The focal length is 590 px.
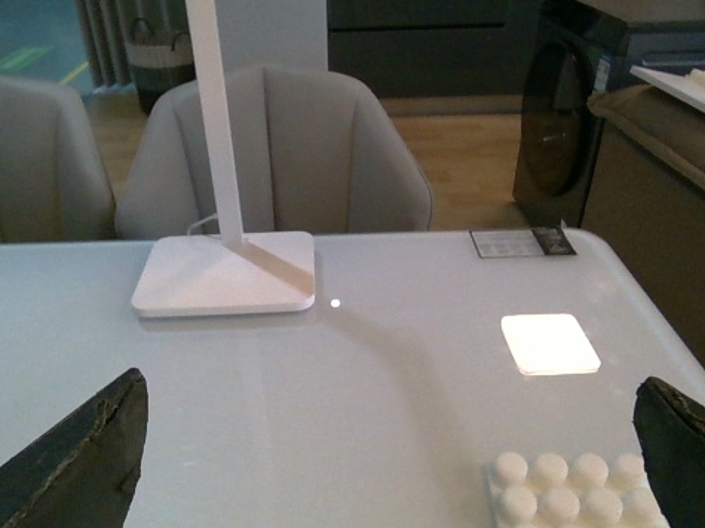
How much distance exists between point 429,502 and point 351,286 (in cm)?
32.4

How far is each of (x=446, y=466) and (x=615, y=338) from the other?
0.920 ft

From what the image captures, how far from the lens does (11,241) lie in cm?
102.6

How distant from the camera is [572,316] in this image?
0.713m

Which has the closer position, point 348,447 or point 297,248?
point 348,447

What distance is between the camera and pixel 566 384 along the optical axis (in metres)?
0.617

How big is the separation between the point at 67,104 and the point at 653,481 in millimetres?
1058

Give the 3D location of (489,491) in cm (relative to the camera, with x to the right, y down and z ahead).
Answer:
(11.6, 19.4, 50.5)

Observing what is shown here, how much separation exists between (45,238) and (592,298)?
2.895ft

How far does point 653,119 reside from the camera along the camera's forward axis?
1543mm

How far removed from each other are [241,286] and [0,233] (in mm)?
570

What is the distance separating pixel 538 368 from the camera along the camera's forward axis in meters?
0.636

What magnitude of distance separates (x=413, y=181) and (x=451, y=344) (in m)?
0.383

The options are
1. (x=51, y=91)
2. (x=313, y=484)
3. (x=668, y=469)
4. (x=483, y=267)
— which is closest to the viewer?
(x=668, y=469)

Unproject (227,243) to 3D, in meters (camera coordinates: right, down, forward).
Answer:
(-0.171, -0.027, 0.806)

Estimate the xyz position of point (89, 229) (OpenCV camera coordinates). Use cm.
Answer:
(-43.8, -5.8, 97.5)

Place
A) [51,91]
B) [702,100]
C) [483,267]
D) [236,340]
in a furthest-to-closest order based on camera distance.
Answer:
[702,100], [51,91], [483,267], [236,340]

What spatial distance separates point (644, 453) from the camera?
0.099 metres

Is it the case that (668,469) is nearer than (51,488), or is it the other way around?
(51,488)

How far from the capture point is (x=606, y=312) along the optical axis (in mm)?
719

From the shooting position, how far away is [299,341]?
0.676 metres

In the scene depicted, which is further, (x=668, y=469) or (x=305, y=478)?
(x=305, y=478)

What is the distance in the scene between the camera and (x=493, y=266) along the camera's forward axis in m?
0.804
